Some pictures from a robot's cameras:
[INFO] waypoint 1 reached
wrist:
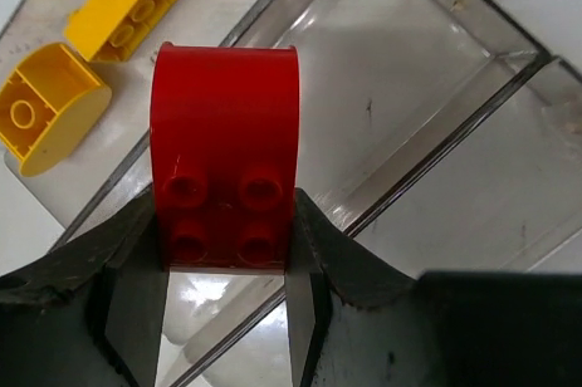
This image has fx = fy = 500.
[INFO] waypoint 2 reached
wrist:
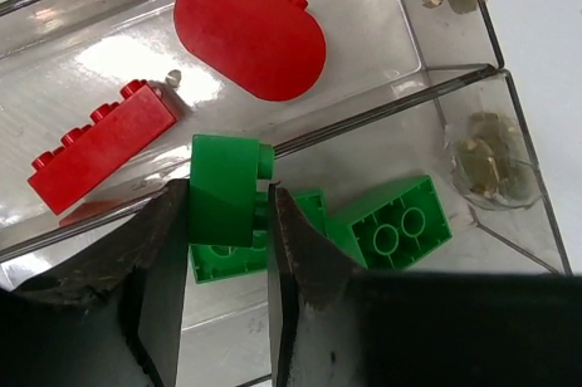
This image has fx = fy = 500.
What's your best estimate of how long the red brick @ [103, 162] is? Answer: 7.4 cm
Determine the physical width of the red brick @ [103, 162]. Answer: 2.0 cm
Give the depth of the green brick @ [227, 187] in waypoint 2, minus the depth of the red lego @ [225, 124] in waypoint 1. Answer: 3.0 cm
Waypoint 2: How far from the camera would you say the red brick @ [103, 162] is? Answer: 19.7 cm
